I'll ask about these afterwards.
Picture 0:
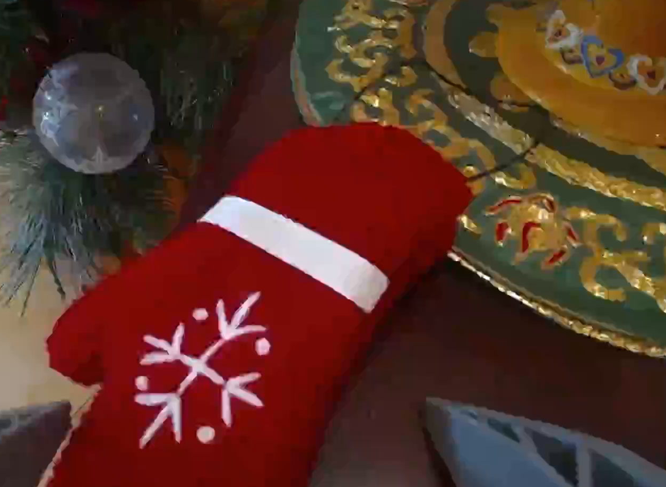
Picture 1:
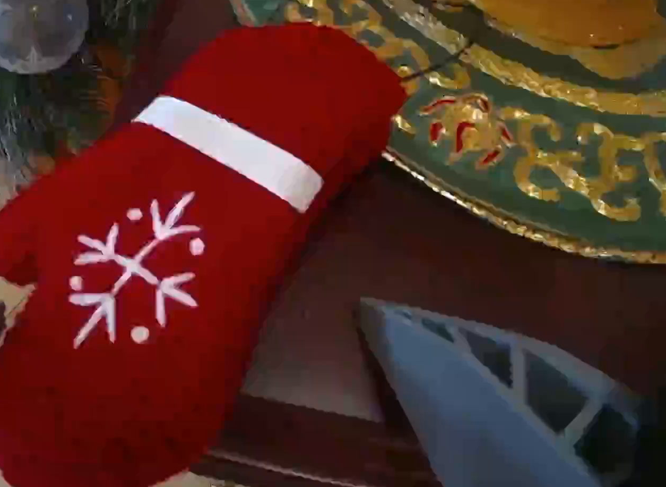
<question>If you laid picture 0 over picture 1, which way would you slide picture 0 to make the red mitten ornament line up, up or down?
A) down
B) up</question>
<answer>B</answer>
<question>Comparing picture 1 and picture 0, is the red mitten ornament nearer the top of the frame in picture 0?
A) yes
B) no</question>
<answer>B</answer>
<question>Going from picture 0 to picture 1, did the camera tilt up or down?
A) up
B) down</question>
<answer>B</answer>
